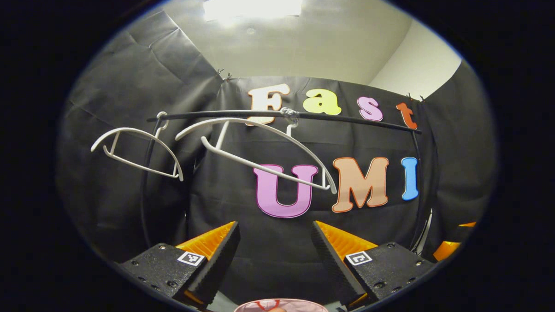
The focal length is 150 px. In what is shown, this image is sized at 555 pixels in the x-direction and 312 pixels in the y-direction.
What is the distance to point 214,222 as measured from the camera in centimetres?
60.5

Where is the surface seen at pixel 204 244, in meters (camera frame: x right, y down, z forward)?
(-0.062, 0.087, 0.094)

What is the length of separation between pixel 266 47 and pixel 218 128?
4.521 ft

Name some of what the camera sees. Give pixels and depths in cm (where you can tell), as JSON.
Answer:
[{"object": "black rail", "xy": [304, 116], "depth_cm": 33.0}, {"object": "black cloth wall", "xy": [120, 92]}]

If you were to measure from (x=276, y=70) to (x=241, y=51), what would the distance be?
561mm

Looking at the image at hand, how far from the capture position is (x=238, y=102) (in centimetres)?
81.3

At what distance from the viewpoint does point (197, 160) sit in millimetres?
672

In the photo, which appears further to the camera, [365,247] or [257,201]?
[257,201]

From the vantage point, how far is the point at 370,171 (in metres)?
0.618

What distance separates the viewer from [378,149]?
2.154ft

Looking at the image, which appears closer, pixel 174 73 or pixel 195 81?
pixel 174 73

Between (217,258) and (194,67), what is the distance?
924 millimetres

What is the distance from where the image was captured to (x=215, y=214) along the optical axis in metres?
0.620

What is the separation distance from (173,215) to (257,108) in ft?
2.515

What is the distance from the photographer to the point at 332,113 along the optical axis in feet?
2.416

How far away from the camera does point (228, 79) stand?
891 millimetres

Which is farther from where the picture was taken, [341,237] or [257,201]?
[257,201]

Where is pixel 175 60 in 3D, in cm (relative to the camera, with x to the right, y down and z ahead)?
(-50.7, -54.2, 44.1)
